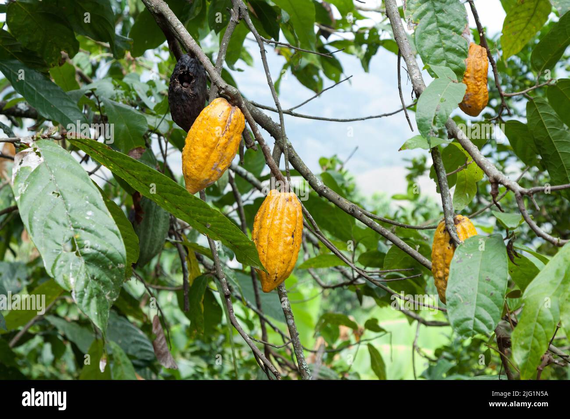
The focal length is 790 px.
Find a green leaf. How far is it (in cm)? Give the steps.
Position in the image: (73, 227)
Endpoints: (32, 145), (106, 326)
Span in pixels = sqrt((106 - 32)^2 + (326 - 145)^2) = 196 px
Actual span ≈ 27.4 cm
Distance = focal length * actual span / span in pixels = 790 * 27.4 / 196 = 110.4 cm
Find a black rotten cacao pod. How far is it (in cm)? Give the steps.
Position in the image: (187, 91)
Endpoints: (183, 129), (190, 56)
Span in pixels = sqrt((190 - 183)^2 + (129 - 56)^2) = 73 px
Actual span ≈ 13.2 cm
Distance = focal length * actual span / span in pixels = 790 * 13.2 / 73 = 142.8 cm
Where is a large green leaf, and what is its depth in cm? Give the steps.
Position in the image: (174, 200)
Endpoints: (69, 140), (259, 261)
Span in pixels = sqrt((259 - 69)^2 + (261 - 140)^2) = 225 px
Actual span ≈ 34.9 cm
Distance = focal length * actual span / span in pixels = 790 * 34.9 / 225 = 122.5 cm
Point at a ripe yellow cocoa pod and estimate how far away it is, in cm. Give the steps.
Position in the image: (277, 237)
Endpoints: (269, 290), (282, 193)
Span in pixels = sqrt((282 - 269)^2 + (290 - 193)^2) = 98 px
Actual span ≈ 16.4 cm
Distance = focal length * actual span / span in pixels = 790 * 16.4 / 98 = 132.2 cm
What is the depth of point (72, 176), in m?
1.153
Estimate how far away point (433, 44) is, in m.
1.447
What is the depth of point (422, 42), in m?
1.442
